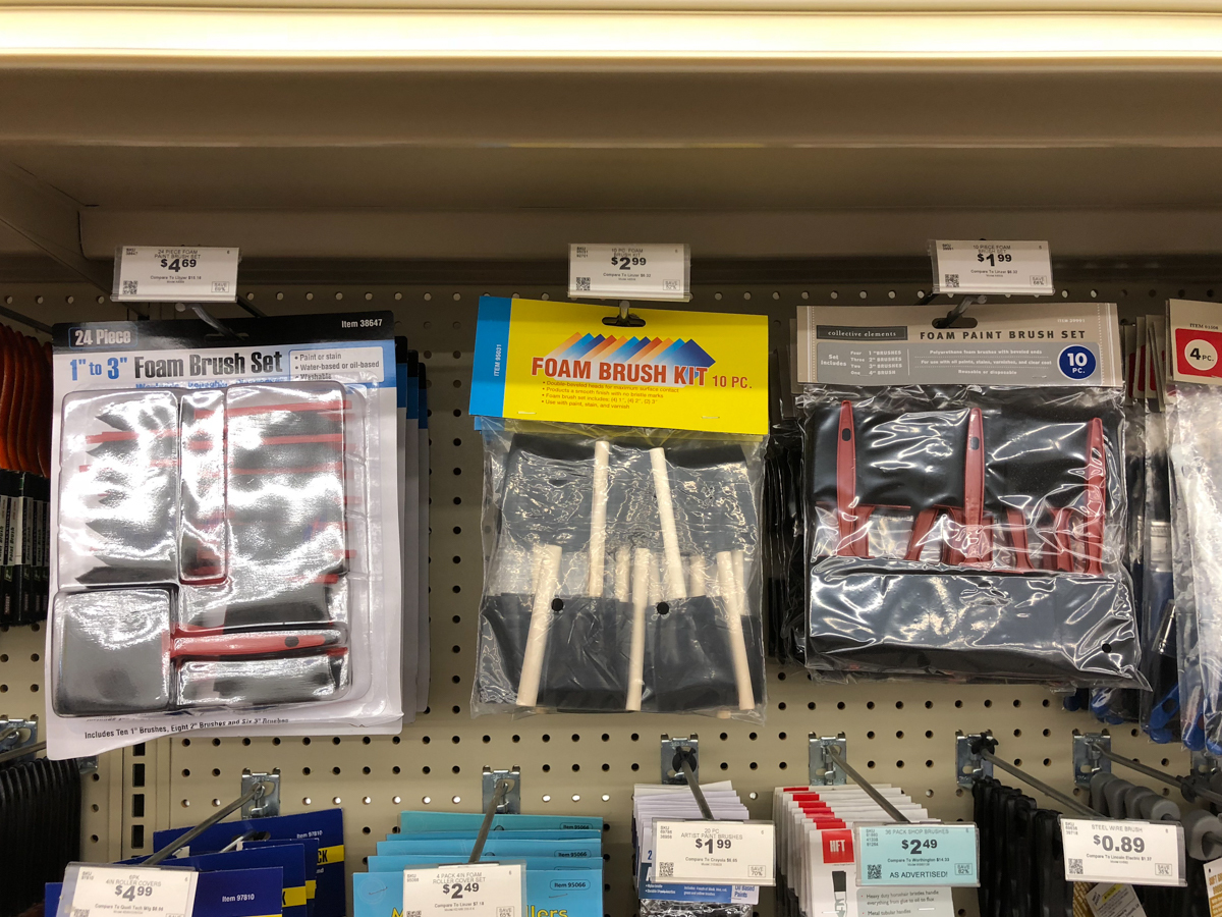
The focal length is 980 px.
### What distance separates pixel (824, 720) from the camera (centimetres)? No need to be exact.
69 centimetres

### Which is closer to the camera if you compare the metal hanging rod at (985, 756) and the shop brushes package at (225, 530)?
the shop brushes package

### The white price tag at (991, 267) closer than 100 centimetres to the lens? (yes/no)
yes

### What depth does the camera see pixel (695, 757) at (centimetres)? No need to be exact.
69 centimetres

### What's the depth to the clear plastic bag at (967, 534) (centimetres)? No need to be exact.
59 centimetres

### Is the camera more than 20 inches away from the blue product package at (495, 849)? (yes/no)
yes

